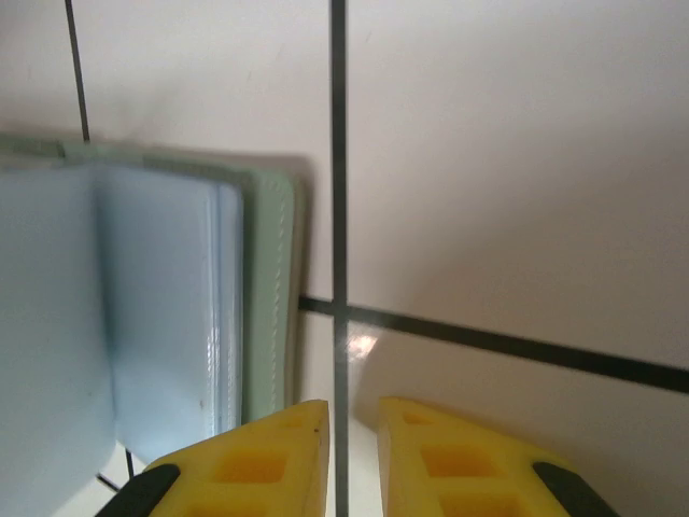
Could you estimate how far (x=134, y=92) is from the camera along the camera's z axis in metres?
0.120

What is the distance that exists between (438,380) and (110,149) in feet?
0.389

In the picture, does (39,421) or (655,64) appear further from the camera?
(39,421)

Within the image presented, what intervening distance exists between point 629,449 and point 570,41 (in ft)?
0.211

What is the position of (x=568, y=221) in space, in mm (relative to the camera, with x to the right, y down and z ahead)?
(35, -7, 67)

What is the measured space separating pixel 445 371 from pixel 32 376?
0.318 ft

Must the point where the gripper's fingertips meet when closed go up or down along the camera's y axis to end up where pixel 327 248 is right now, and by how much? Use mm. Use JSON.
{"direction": "up", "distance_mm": 38}

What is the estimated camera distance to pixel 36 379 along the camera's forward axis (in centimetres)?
10.2

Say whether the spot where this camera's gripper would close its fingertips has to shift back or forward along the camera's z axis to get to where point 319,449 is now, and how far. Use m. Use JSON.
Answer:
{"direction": "back", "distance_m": 0.023}

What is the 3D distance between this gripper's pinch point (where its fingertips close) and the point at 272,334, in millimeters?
27

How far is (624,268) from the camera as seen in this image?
64 mm

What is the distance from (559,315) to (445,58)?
0.155ft

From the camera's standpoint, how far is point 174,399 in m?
0.116

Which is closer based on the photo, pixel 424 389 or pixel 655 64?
pixel 655 64

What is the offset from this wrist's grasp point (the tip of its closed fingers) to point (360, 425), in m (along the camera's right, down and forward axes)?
(0.002, 0.003, 0.005)

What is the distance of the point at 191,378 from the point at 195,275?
29 mm

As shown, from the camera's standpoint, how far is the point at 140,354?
120mm

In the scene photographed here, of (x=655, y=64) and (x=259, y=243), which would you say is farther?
(x=259, y=243)

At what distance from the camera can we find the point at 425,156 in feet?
0.254

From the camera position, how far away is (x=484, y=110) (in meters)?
0.070

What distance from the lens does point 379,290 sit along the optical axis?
8.8cm

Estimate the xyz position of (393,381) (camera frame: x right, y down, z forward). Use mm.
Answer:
(11, 25, 90)

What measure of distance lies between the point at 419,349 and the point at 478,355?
1.2 cm

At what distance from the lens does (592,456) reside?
7.1cm

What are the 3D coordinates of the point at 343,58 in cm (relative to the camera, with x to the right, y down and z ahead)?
(0.0, -4.0, 8.3)
